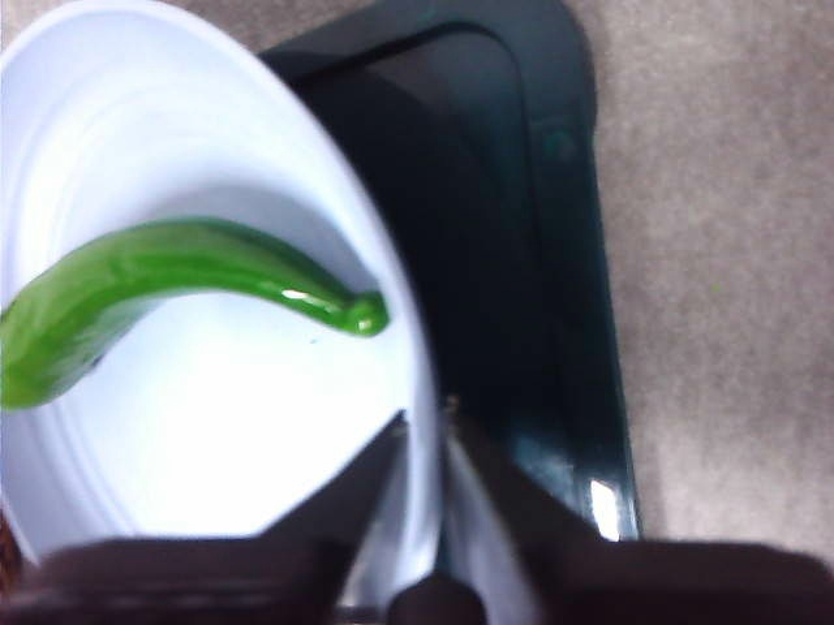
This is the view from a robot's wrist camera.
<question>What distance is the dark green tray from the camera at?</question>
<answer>Around 0.131 m.</answer>
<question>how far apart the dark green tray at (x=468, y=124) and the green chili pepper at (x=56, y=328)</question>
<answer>I'd say 0.120 m.</answer>
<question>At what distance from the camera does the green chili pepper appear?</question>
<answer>Somewhere near 0.157 m.</answer>
